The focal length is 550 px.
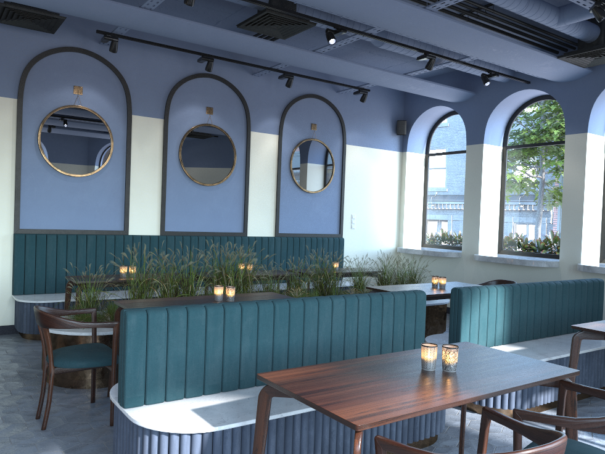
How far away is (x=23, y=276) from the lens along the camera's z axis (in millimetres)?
6281

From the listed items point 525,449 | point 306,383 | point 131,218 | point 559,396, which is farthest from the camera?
point 131,218

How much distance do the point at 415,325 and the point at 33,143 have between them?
4903 millimetres

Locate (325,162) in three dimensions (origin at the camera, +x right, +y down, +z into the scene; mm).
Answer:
(375, -1030, 8744)

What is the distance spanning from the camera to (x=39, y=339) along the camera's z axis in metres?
6.03

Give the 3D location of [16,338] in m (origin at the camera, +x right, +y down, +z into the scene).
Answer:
(-3.15, 1.24, 6.06)

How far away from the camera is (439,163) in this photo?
9.65 m

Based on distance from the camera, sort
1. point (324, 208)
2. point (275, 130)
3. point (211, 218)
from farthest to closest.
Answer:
point (324, 208) → point (275, 130) → point (211, 218)

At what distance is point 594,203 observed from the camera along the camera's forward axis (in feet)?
23.5

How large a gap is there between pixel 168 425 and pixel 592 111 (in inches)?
262

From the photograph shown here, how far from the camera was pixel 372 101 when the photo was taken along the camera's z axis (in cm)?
927

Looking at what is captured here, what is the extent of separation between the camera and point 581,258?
23.1 feet

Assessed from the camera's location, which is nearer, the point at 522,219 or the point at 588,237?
the point at 588,237

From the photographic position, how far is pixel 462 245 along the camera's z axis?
8.59 metres

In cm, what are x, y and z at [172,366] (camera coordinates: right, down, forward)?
(-69, 74, 292)

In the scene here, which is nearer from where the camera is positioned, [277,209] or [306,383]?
[306,383]

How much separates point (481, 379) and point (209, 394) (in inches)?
57.8

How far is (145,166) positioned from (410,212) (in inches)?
188

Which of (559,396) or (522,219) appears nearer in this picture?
(559,396)

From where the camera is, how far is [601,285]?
17.9ft

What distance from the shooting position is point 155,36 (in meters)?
7.13

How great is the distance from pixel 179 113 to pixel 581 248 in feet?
18.2

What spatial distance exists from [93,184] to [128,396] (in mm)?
4523
